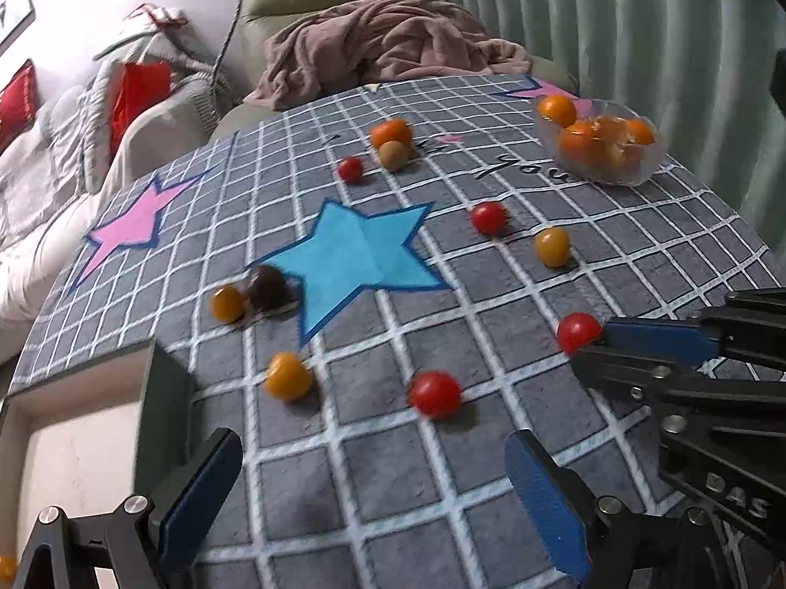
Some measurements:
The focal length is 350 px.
Prompt: Would a stick that only spans the distance from the camera to the orange @ (x=555, y=108) be long enough to touch the red cherry tomato @ (x=433, y=393) from the camera?
Response: Yes

Prompt: To drag a selection box from the center of the orange @ (x=555, y=108) to the center of the red cherry tomato @ (x=433, y=393) in top-origin pixel coordinates, would the y displacement be positive or negative?
Response: Positive

Prompt: If the image centre were the origin and the x-axis pointed right, would the orange @ (x=555, y=108)'s x value be positive or negative?
Response: Positive

Prompt: If a depth cutoff kept only the closer of the orange @ (x=555, y=108) and the red cherry tomato @ (x=433, y=393), would the orange @ (x=555, y=108) be kept?
Response: No

Prompt: To push the red cherry tomato @ (x=433, y=393) closer to the orange @ (x=555, y=108), which way in the camera image should the gripper shove it, right or left?
Response: Right

